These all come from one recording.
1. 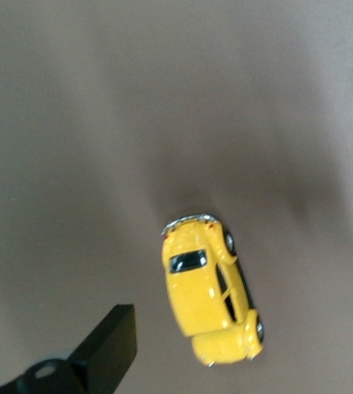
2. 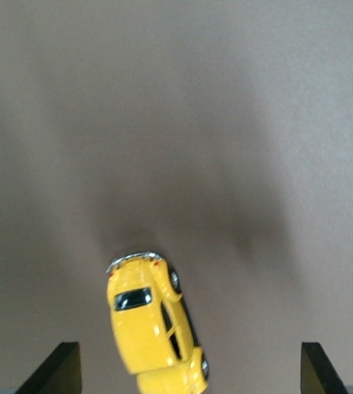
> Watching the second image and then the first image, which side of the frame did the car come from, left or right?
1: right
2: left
2
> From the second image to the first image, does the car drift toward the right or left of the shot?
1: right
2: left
1
